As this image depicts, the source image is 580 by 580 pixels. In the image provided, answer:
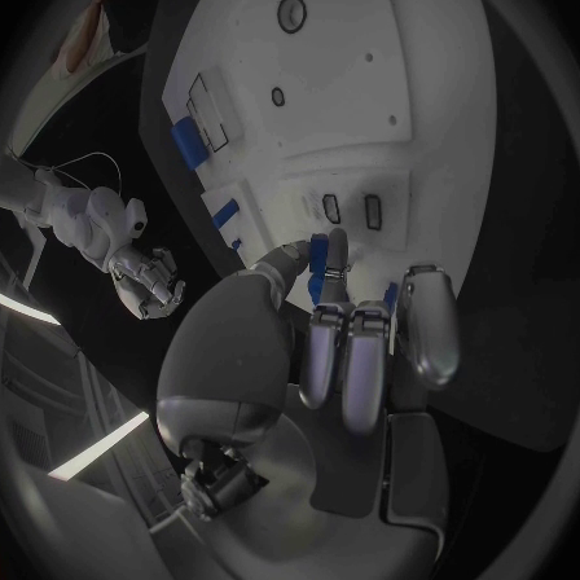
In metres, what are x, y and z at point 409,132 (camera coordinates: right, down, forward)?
(0.065, -0.069, 0.067)

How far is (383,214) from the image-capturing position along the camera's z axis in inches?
4.34

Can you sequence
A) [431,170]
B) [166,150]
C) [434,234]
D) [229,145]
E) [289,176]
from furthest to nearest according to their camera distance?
1. [166,150]
2. [229,145]
3. [289,176]
4. [434,234]
5. [431,170]

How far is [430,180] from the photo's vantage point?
7.9 centimetres

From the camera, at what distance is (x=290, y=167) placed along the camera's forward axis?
0.15 meters

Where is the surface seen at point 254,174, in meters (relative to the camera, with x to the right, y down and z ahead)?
(-0.042, -0.108, 0.185)

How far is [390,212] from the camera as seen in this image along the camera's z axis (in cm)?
10.6

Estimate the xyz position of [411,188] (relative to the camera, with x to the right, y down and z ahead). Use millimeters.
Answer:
(80, -54, 92)

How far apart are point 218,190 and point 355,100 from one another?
0.22 m

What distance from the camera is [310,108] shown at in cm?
9.3

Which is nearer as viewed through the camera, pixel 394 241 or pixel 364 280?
pixel 394 241

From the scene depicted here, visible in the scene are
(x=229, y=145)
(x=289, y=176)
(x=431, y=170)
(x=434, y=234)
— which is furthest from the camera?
(x=229, y=145)

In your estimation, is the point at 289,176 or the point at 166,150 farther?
the point at 166,150

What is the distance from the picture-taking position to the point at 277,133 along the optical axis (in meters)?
0.12

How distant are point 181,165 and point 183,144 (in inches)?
7.09

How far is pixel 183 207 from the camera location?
0.49 meters

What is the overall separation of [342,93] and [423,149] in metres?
0.06

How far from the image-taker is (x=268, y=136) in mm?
138

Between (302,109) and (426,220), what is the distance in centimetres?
10.7

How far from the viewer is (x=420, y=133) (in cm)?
6.8

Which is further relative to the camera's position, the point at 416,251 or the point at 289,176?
the point at 289,176

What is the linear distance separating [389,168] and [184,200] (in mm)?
537
